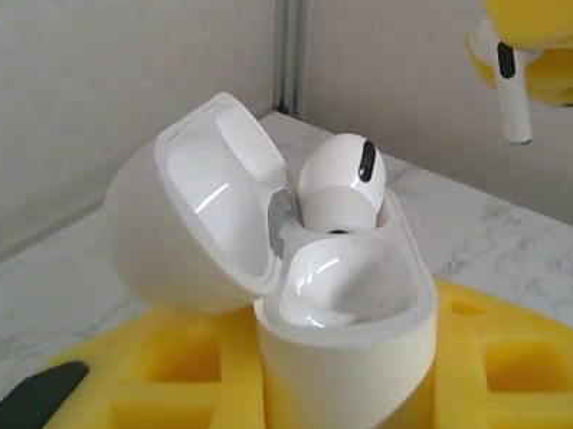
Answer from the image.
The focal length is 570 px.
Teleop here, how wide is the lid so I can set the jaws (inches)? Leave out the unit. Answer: 1.0
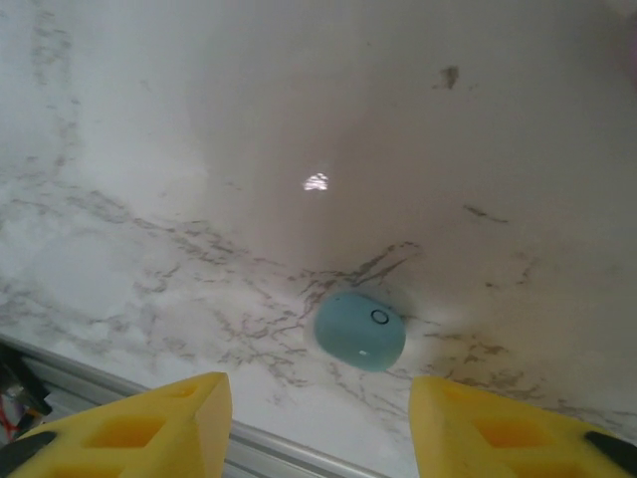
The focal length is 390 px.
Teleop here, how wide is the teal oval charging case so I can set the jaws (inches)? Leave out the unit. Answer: 0.6
